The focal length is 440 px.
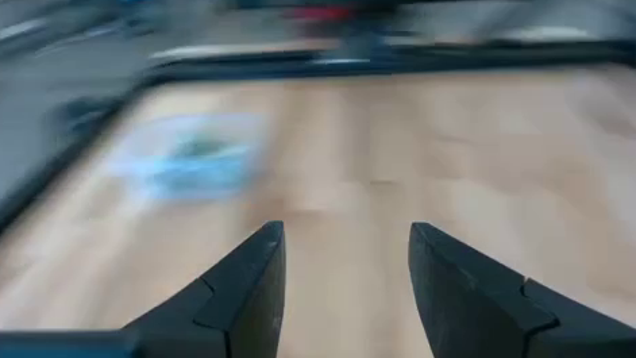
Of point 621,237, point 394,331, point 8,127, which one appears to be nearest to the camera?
point 394,331

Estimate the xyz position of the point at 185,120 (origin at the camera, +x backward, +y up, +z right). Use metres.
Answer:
(-0.565, 0.076, -0.173)

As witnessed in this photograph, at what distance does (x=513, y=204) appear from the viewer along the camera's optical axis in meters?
0.398

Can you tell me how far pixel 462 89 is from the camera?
23.73 inches

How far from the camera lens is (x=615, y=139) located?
48.1cm

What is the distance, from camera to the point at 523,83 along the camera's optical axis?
2.011ft

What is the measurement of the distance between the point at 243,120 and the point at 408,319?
34.4cm

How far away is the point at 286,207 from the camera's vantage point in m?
0.408

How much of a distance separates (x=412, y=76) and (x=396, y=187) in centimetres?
28.4

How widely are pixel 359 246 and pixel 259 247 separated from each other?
11.04 inches

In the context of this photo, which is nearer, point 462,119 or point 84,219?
point 84,219

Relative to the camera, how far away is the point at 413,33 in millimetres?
653

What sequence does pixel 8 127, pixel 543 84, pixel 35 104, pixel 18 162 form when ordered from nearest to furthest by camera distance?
pixel 543 84 < pixel 18 162 < pixel 8 127 < pixel 35 104

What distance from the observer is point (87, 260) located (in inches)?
14.26

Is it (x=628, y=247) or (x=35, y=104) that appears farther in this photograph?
(x=35, y=104)

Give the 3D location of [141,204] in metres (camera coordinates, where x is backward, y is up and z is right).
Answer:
(-0.423, -0.025, -0.172)

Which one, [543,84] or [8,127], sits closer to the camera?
[543,84]

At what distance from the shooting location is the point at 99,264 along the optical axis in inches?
14.12

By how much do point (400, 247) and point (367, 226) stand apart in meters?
0.036

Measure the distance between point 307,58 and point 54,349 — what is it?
65.7cm

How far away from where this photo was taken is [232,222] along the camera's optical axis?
395 mm

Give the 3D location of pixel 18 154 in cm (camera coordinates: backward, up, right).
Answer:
(-222.7, 12.6, -156.3)

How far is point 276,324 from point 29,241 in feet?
1.271
